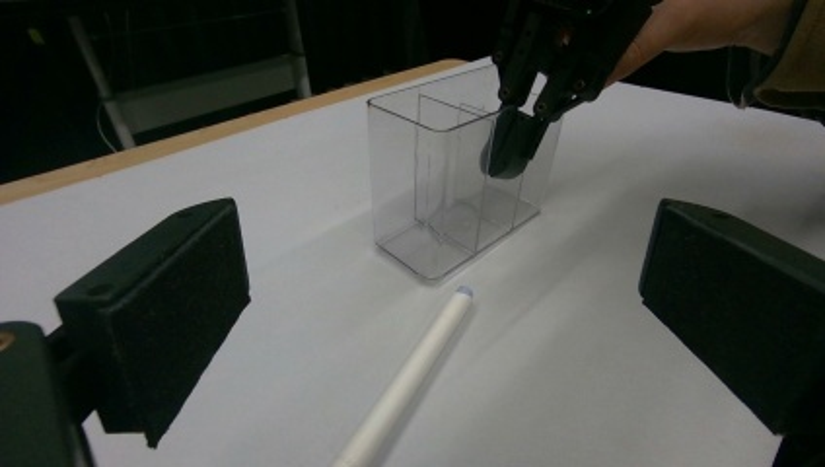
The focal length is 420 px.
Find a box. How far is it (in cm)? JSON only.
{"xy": [448, 209], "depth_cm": 24.8}
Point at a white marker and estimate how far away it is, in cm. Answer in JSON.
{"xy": [386, 423], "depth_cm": 18.7}
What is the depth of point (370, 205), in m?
0.355
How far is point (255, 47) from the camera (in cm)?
199.8
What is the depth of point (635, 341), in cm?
23.2
